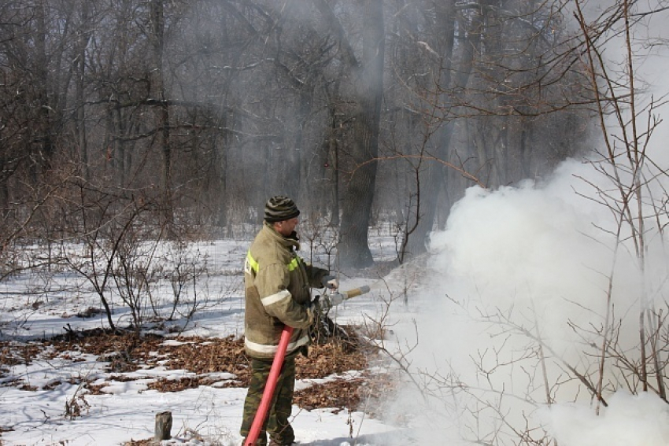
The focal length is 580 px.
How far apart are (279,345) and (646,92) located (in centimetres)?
280

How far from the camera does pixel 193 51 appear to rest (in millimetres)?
13492

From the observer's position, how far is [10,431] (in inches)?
167

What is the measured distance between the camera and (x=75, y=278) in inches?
437

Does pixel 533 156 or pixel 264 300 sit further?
pixel 533 156

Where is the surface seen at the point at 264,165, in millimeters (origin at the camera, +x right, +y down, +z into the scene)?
(-2512, -2049, 20766)

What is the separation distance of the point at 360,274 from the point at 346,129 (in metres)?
10.0

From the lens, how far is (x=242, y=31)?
12562mm

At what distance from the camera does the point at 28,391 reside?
17.4ft

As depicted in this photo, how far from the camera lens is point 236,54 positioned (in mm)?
12961

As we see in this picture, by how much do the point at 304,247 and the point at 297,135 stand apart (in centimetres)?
424

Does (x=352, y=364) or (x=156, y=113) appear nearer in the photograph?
(x=352, y=364)

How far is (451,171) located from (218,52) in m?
13.8

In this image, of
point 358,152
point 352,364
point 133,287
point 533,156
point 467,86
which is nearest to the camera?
point 352,364

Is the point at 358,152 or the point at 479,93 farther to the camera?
the point at 358,152

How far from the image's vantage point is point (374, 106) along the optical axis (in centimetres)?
1188

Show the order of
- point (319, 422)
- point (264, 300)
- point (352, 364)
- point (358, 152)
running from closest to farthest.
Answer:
1. point (264, 300)
2. point (319, 422)
3. point (352, 364)
4. point (358, 152)

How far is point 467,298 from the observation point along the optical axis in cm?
392

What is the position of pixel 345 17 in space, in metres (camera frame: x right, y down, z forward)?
(0.25, -4.88, 13.84)

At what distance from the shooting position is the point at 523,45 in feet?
24.8

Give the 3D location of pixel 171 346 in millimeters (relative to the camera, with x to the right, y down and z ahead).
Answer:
(-1939, 1467, 6914)

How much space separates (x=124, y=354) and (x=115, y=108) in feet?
30.3

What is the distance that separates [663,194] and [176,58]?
13.6 m
